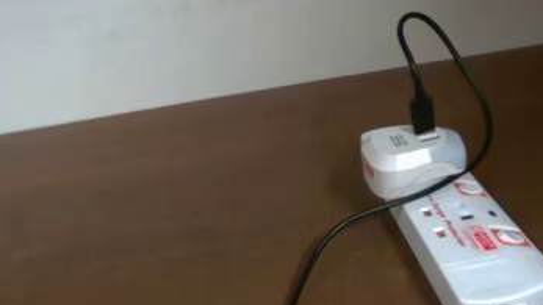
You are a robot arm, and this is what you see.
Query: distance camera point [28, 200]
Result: approx. 46.8cm
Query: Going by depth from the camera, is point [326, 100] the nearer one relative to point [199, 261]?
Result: nope
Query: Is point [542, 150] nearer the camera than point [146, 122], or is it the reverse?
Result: point [542, 150]
